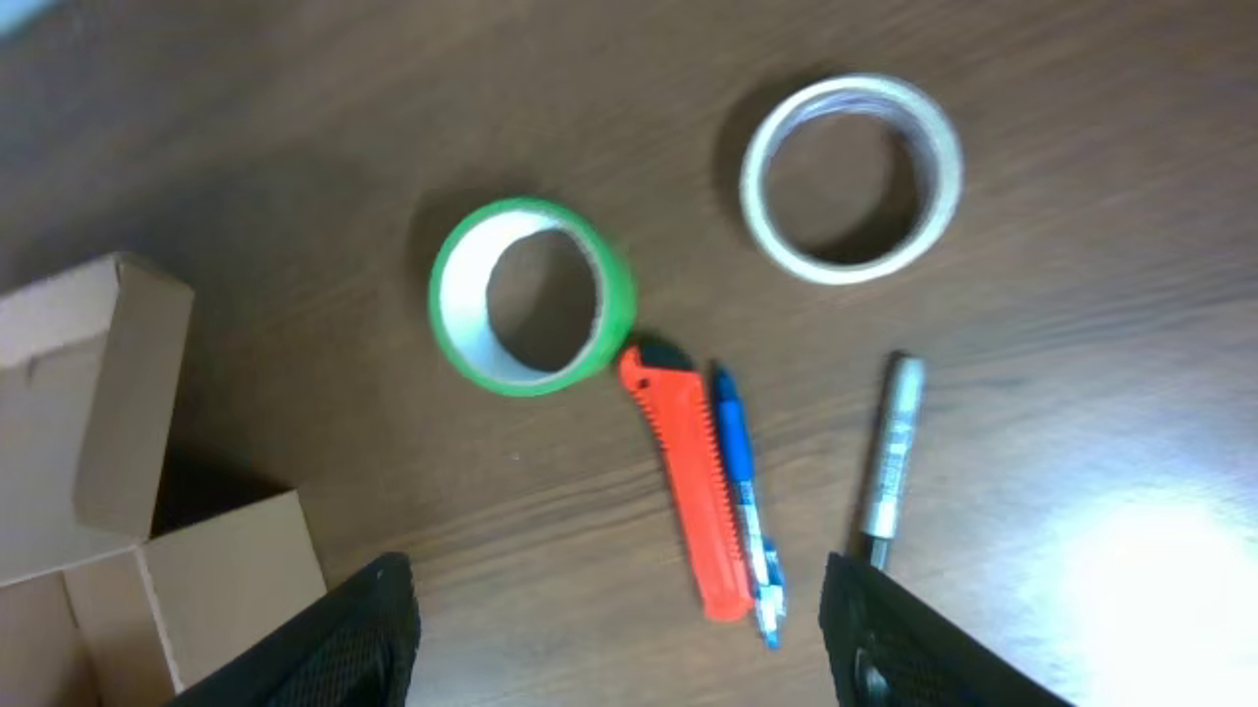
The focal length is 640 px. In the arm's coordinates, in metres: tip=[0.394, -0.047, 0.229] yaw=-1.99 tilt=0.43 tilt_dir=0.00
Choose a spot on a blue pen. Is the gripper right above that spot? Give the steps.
Blue pen: at (732, 425)
Going straight down, the gripper lands at: (708, 406)
Gap right in the image ≈ 0.012 m
Gap up in the image ≈ -0.009 m
Image right, in the arm's axes = (cos(yaw), sin(yaw)) = (cos(-1.99), sin(-1.99)) = (-0.407, -0.913)
Image up, in the arm's axes = (-sin(yaw), cos(yaw)) = (0.913, -0.407)
Move = gap right × image right + gap up × image up = 0.012 × (-0.407, -0.913) + (-0.009) × (0.913, -0.407) = (-0.013, -0.007) m
New position = tip + move = (0.394, -0.047) + (-0.013, -0.007) = (0.381, -0.054) m
Length of the move = √((-0.013)² + (-0.007)²) = 0.015 m
Lined up (within 0.02 m)? 0.015 < 0.02, so yes
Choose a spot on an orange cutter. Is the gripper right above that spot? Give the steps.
Orange cutter: at (661, 380)
Going straight down, the gripper lands at: (708, 406)
Gap right in the image ≈ -0.023 m
Gap up in the image ≈ 0.013 m
Image right, in the arm's axes = (cos(yaw), sin(yaw)) = (cos(-1.99), sin(-1.99)) = (-0.407, -0.913)
Image up, in the arm's axes = (-sin(yaw), cos(yaw)) = (0.913, -0.407)
Move = gap right × image right + gap up × image up = -0.023 × (-0.407, -0.913) + 0.013 × (0.913, -0.407) = (0.021, 0.016) m
New position = tip + move = (0.394, -0.047) + (0.021, 0.016) = (0.415, -0.031) m
Length of the move = √(0.021² + 0.016²) = 0.026 m
Lined up (within 0.02 m)? 0.026 ≥ 0.02, so no
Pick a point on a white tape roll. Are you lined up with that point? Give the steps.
White tape roll: at (871, 95)
Going straight down, the gripper lands at: (708, 406)
Gap right in the image ≈ 0.072 m
Gap up in the image ≈ 0.144 m
Image right, in the arm's axes = (cos(yaw), sin(yaw)) = (cos(-1.99), sin(-1.99)) = (-0.407, -0.913)
Image up, in the arm's axes = (-sin(yaw), cos(yaw)) = (0.913, -0.407)
Move = gap right × image right + gap up × image up = 0.072 × (-0.407, -0.913) + 0.144 × (0.913, -0.407) = (0.102, -0.124) m
New position = tip + move = (0.394, -0.047) + (0.102, -0.124) = (0.496, -0.171) m
Length of the move = √(0.102² + (-0.124)²) = 0.161 m
Lined up (within 0.02 m)? 0.161 ≥ 0.02, so no
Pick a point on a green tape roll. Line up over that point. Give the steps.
Green tape roll: at (514, 218)
Going straight down, the gripper lands at: (708, 406)
Gap right in the image ≈ -0.090 m
Gap up in the image ≈ 0.088 m
Image right, in the arm's axes = (cos(yaw), sin(yaw)) = (cos(-1.99), sin(-1.99)) = (-0.407, -0.913)
Image up, in the arm's axes = (-sin(yaw), cos(yaw)) = (0.913, -0.407)
Move = gap right × image right + gap up × image up = -0.090 × (-0.407, -0.913) + 0.088 × (0.913, -0.407) = (0.117, 0.046) m
New position = tip + move = (0.394, -0.047) + (0.117, 0.046) = (0.511, -0.001) m
Length of the move = √(0.117² + 0.046²) = 0.126 m
Lined up to begin with (within 0.02 m)? 0.126 ≥ 0.02, so no
